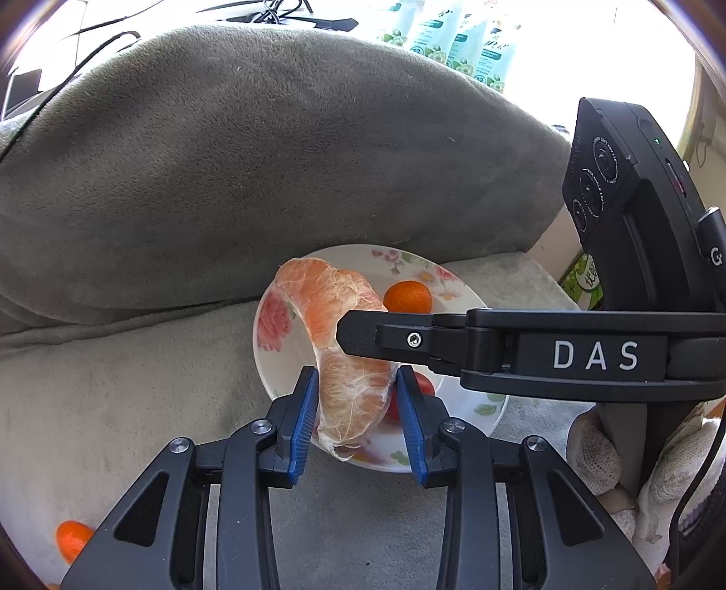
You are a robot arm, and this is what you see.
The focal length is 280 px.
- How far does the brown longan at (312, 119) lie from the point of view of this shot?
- no brown longan in view
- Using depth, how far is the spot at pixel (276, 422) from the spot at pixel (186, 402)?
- 4.1 inches
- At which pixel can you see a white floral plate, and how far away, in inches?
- (453, 282), 9.0 inches
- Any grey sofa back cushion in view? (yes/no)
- yes
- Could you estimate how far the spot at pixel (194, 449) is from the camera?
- 2.5 inches
